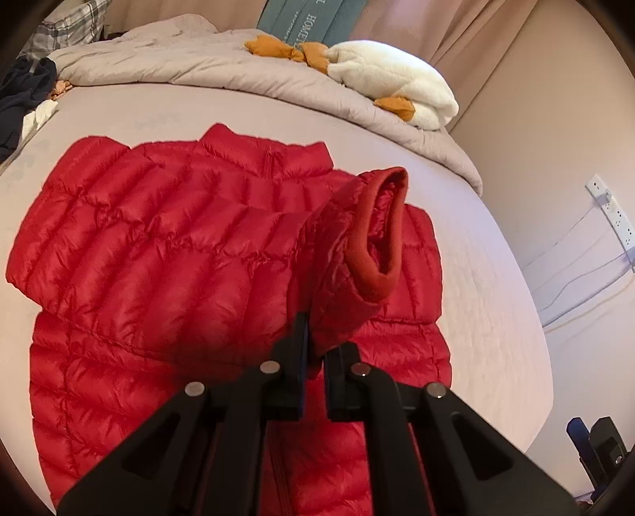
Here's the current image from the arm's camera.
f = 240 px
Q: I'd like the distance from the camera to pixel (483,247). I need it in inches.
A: 18.9 inches.
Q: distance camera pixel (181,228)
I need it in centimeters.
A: 15.9 centimeters.
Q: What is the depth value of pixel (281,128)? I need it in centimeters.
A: 42.1 centimeters.
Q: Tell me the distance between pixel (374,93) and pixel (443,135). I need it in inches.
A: 12.9 inches.
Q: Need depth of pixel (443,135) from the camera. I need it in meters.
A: 0.744 meters.
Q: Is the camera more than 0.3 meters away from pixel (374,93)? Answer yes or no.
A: Yes.
